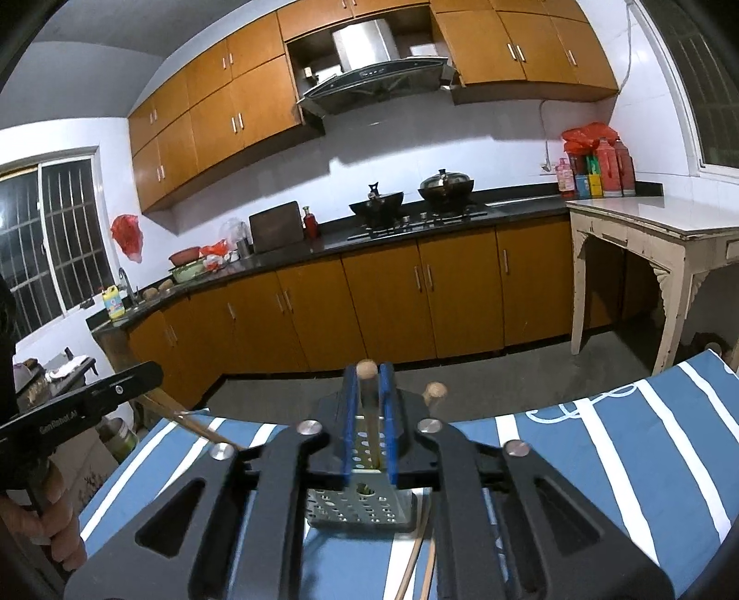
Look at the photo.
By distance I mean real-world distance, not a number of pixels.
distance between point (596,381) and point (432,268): 101.7 cm.
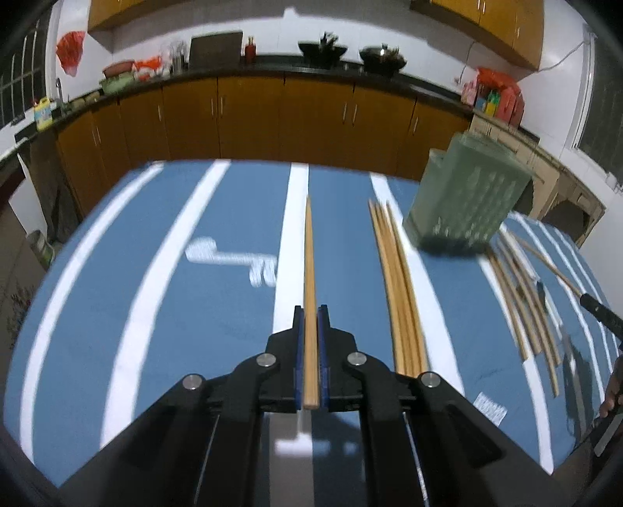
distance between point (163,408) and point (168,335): 14.2 cm.
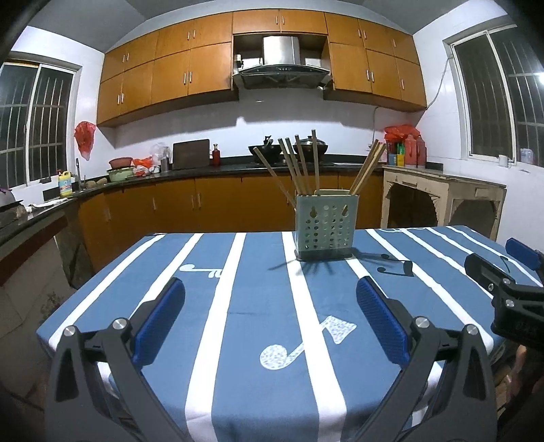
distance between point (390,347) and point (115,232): 202.2 cm.
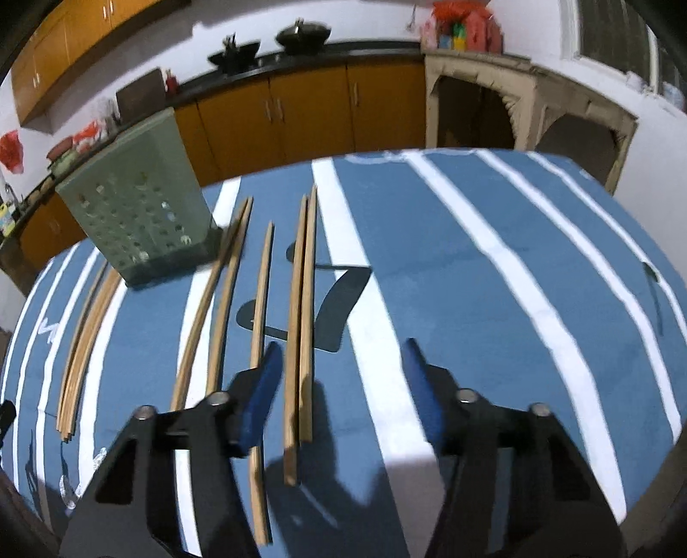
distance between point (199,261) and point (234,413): 20.5 cm.
